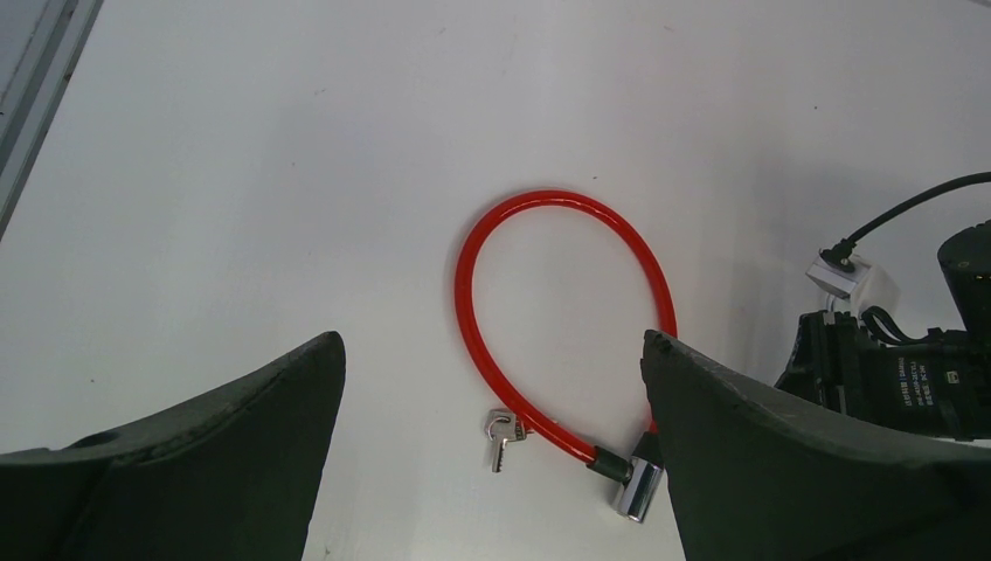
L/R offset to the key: Right: 0.6 centimeters
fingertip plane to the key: 6.2 centimeters
